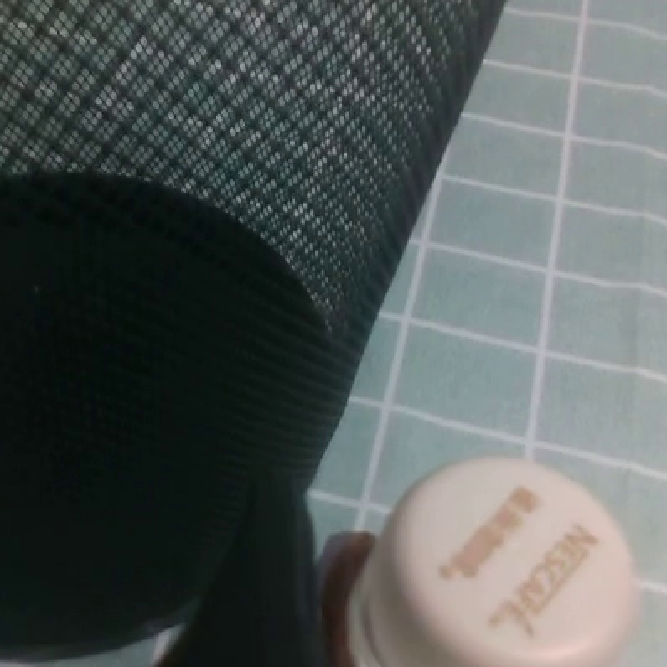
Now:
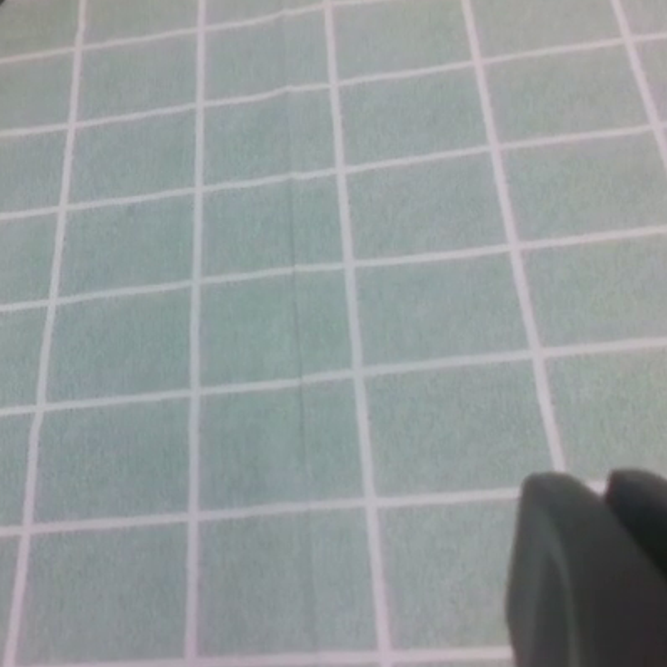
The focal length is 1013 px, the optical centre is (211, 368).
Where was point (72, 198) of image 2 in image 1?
out of view
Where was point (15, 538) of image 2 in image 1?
out of view
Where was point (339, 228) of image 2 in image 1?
out of view
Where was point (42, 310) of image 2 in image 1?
out of view
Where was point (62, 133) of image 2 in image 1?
out of view
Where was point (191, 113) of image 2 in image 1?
out of view
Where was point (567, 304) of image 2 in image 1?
out of view
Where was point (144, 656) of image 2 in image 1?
out of view
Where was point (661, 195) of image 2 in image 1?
out of view
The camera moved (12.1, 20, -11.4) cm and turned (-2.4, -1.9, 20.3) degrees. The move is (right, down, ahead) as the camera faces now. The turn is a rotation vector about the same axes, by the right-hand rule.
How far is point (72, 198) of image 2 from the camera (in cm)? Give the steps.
Same point in image 1: out of view, so can't triangulate
Depth ≈ 36.1 cm
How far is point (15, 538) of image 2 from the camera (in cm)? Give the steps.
Same point in image 1: out of view, so can't triangulate
Depth ≈ 29.5 cm
